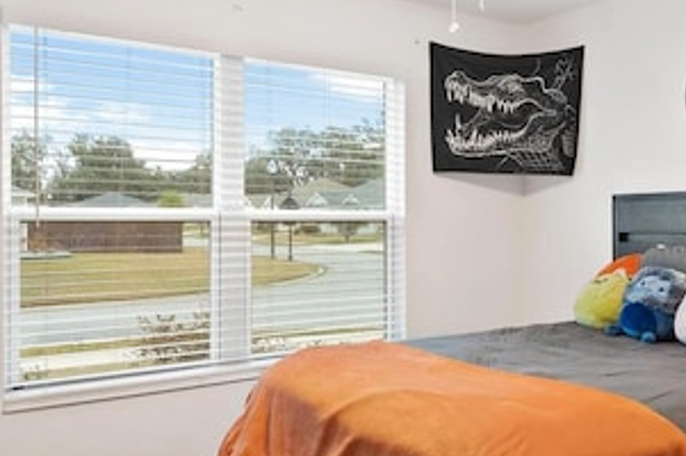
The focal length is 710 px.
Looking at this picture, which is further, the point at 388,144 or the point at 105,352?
the point at 388,144

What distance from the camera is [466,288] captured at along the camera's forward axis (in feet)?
13.6

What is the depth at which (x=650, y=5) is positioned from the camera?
11.8 ft

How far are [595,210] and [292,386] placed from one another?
2.42m

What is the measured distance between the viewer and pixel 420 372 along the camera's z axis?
2.13m

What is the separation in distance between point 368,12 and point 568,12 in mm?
1235

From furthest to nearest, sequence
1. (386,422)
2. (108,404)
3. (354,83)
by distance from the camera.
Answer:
1. (354,83)
2. (108,404)
3. (386,422)

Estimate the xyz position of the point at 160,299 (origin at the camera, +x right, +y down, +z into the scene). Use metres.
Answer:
(-0.81, 0.33, 3.34)

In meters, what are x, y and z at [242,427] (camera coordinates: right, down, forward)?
(-0.32, 0.66, 2.37)

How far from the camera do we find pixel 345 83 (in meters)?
3.81

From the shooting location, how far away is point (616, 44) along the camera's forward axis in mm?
3794

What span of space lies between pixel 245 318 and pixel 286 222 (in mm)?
520

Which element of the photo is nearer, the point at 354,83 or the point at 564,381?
the point at 564,381

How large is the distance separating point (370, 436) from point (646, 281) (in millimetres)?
1720

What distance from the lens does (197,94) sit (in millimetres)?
3412

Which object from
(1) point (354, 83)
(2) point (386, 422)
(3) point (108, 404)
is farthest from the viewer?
(1) point (354, 83)

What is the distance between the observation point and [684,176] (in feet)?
11.3

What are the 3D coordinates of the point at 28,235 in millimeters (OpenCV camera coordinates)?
(-1265, 37, 3085)

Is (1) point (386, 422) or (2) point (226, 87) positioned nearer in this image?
(1) point (386, 422)

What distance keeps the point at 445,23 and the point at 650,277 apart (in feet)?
6.35

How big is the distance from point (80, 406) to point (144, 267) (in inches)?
25.1

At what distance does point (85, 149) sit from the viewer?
10.4 feet

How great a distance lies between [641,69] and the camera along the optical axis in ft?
12.0
